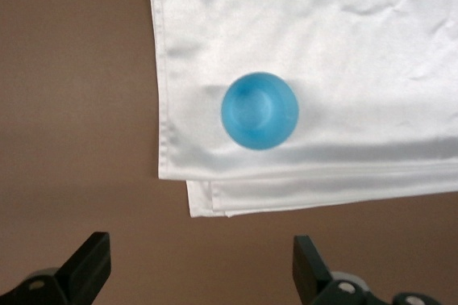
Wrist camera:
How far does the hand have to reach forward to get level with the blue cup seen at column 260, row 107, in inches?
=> 8.0 inches
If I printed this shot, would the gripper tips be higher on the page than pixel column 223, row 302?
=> yes
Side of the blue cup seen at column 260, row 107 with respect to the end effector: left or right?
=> right
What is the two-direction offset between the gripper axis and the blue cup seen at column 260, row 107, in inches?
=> 2.1 inches right / 2.8 inches up
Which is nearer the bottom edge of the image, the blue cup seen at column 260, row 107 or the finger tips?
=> the finger tips
